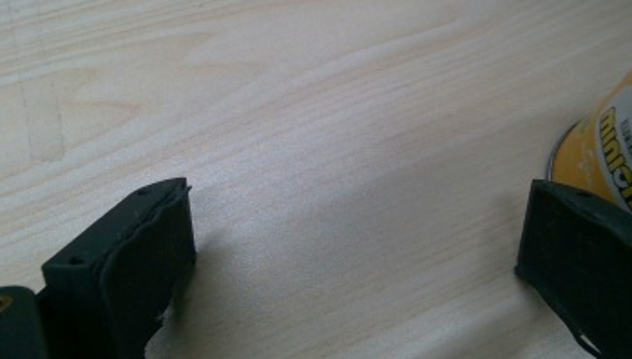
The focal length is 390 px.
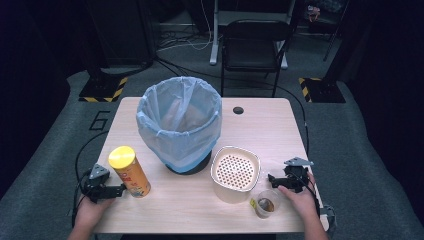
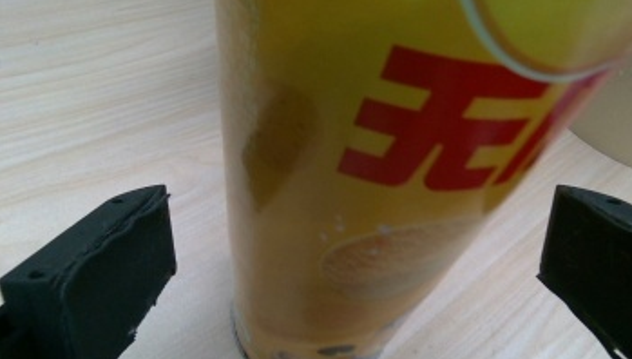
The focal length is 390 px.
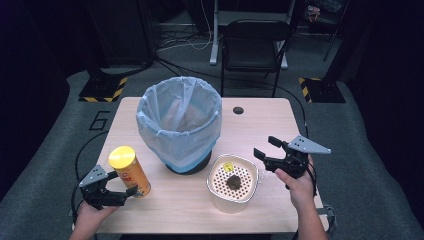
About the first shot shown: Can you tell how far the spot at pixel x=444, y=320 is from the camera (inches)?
3.8
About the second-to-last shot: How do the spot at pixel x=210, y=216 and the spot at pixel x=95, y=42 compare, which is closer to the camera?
spot at pixel x=210, y=216
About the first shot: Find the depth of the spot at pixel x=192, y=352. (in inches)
3.7
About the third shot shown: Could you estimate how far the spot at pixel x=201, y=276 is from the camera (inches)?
7.2
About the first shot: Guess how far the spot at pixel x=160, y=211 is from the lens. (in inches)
3.1
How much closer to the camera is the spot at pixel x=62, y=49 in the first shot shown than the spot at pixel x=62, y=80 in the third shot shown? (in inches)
4.3
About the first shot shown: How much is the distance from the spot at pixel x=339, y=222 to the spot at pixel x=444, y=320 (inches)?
1.4
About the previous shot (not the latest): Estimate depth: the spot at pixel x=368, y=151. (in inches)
2.6
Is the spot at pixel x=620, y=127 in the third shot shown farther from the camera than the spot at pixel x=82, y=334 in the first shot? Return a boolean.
True
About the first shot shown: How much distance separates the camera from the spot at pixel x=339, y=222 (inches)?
4.3
